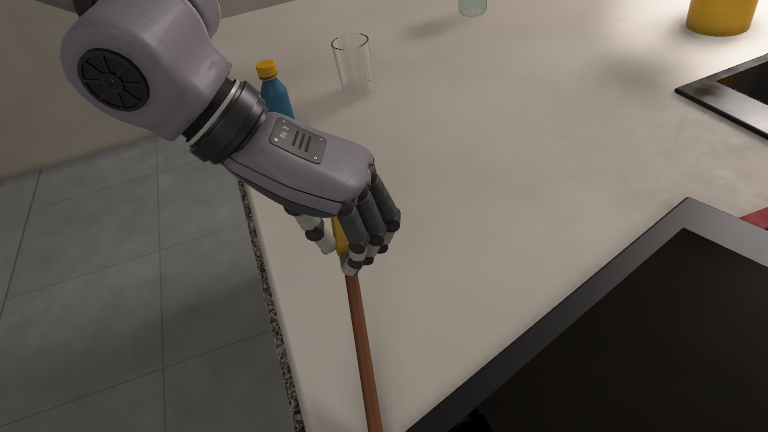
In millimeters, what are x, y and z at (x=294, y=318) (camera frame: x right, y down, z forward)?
(-92, 105, 554)

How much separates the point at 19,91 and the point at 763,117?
242.6 centimetres

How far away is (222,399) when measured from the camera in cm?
135.8

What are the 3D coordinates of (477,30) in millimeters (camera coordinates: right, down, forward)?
(177, -351, 1019)

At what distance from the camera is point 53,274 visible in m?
1.806

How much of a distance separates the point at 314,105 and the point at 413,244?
0.378 m

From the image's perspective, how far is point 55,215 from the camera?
81.17 inches

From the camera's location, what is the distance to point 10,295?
1756 mm

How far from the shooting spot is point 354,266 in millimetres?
430

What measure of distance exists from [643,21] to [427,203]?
598mm

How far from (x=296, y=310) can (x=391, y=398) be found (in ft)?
0.479

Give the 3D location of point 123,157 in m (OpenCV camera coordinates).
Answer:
(-1.121, -0.252, 2.319)

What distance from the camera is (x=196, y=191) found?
80.93 inches

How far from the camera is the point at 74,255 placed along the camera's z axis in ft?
6.121

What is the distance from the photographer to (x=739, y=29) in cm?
86.7

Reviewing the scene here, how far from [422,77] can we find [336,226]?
19.38 inches

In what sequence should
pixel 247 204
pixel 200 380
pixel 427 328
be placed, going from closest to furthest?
pixel 427 328 < pixel 247 204 < pixel 200 380

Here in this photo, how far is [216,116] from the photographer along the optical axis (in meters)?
0.362

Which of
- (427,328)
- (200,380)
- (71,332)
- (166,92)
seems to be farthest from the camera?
(71,332)

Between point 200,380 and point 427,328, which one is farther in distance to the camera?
point 200,380

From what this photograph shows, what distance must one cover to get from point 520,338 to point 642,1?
825 mm

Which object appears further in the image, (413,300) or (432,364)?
(413,300)

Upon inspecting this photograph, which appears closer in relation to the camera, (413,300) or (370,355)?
(370,355)
